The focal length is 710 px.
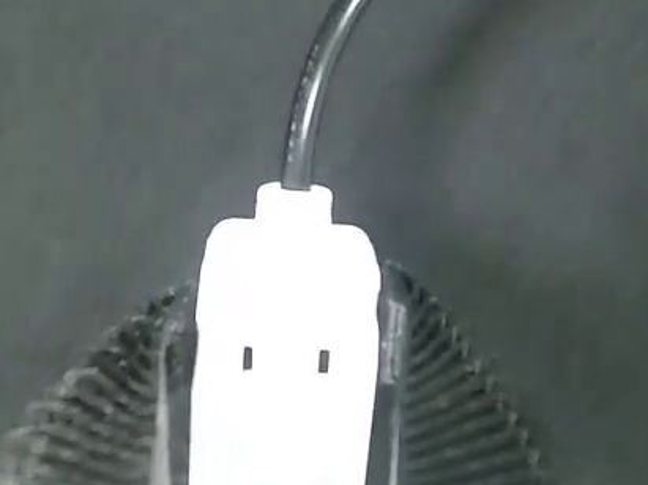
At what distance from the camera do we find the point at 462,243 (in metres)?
0.17

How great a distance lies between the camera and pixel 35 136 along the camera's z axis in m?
0.16

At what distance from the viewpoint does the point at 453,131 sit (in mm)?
172

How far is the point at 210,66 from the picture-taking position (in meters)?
0.17

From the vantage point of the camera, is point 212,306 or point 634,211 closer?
point 212,306

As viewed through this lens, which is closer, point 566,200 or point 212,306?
point 212,306

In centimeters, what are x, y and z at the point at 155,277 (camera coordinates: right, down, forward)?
(-3.9, 0.8, 16.8)

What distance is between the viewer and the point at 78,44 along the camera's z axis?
162 mm

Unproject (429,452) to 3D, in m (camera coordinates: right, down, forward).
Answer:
(0.013, 0.027, 0.093)

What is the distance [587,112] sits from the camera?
0.573 feet

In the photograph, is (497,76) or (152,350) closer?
(152,350)

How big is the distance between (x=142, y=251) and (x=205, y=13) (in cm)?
5.7

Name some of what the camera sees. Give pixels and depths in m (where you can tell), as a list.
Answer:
- black cord (344,11)
- white socket (284,429): 0.114 m

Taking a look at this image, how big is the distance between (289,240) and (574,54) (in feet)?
0.32

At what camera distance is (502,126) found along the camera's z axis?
0.17 metres

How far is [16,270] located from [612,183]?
0.470 feet

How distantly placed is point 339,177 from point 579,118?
0.06 m

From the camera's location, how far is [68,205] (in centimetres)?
16.5
